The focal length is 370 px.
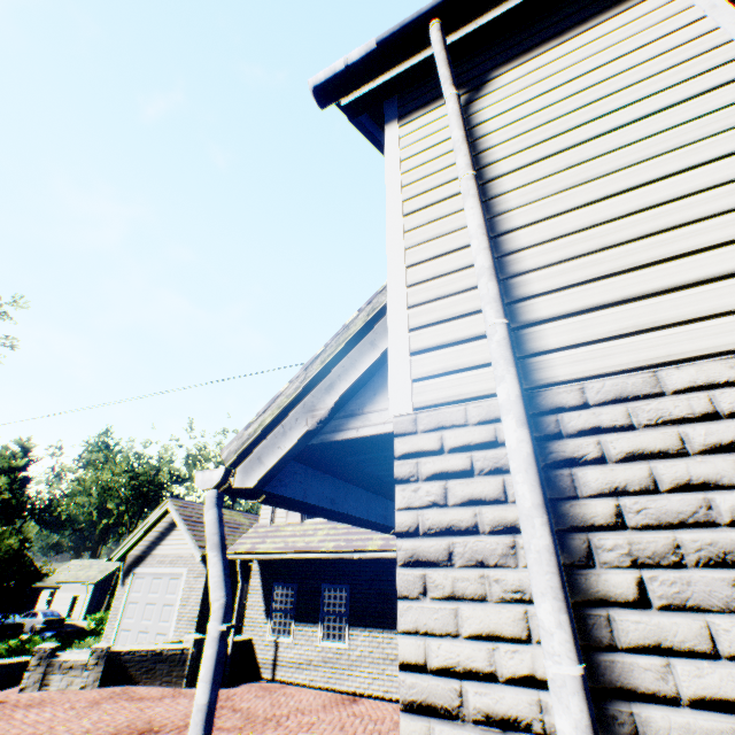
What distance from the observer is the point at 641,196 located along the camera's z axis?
73.0 inches

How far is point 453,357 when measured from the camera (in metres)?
1.94

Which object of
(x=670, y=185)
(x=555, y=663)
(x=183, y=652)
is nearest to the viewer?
(x=555, y=663)

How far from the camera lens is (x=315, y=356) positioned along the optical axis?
243 centimetres

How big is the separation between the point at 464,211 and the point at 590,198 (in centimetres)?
67

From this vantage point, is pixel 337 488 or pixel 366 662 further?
pixel 366 662

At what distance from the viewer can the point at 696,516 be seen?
4.04 ft

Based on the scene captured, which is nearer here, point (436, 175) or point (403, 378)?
point (403, 378)

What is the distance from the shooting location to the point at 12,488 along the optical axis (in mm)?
60031

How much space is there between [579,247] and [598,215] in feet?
0.71

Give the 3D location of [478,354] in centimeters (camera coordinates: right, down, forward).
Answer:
(57, -7, 188)

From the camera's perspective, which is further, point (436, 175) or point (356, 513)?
point (356, 513)

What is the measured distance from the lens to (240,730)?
735 centimetres

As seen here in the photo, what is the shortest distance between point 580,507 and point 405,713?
39.3 inches

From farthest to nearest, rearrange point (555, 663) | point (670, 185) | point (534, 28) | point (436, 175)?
point (534, 28)
point (436, 175)
point (670, 185)
point (555, 663)

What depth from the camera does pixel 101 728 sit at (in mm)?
6906

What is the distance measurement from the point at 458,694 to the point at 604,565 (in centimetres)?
69

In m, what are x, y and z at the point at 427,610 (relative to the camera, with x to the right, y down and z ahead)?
(0.24, 0.97, 1.47)

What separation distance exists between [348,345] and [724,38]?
8.97ft

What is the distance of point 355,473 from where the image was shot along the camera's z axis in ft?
9.93

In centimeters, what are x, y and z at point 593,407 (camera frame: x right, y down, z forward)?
(94, 16, 152)

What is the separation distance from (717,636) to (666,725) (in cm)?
29

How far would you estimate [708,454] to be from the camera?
1.29m
